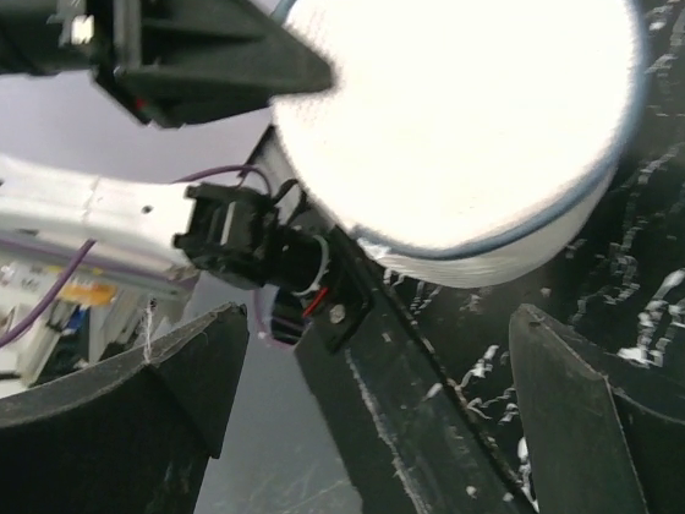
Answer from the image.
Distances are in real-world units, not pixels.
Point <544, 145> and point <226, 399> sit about 16.0 centimetres from each other.
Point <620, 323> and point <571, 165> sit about 13.7 centimetres from each other.
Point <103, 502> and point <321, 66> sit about 19.4 centimetres from each other.
